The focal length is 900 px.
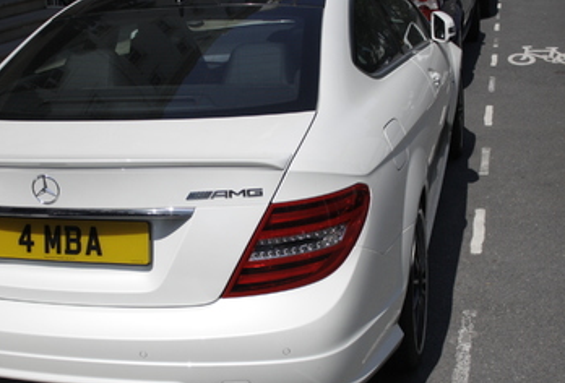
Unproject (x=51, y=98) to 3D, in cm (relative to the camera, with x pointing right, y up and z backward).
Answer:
(-90, 36, -347)

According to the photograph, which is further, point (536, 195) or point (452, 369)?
point (536, 195)

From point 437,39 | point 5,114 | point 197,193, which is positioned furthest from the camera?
point 437,39

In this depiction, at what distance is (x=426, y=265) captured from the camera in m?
3.96

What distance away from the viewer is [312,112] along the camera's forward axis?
10.3 ft

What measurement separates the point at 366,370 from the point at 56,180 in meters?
1.20

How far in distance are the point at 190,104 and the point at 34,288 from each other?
2.80ft

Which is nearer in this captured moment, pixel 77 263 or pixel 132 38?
pixel 77 263

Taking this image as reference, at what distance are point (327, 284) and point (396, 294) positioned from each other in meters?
0.48

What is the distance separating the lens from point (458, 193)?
626 centimetres

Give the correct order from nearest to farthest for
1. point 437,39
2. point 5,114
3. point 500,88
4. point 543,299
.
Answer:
1. point 5,114
2. point 543,299
3. point 437,39
4. point 500,88

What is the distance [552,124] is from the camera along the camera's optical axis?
811 centimetres

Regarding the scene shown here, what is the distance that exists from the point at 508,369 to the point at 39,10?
939 centimetres

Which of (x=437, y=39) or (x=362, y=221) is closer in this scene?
(x=362, y=221)

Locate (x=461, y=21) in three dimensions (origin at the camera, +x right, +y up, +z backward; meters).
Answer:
(1.98, 1.88, -10.10)

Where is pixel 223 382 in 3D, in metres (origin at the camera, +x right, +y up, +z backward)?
(-0.18, -0.59, -2.79)

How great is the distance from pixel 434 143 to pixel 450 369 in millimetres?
1097

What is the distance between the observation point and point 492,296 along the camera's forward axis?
464cm

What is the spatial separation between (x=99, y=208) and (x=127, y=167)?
6.1 inches

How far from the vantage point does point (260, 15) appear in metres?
3.80

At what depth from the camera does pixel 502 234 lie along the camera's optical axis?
5.49 m

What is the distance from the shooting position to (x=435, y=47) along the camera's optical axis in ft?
17.5

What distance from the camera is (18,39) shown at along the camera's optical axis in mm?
10738
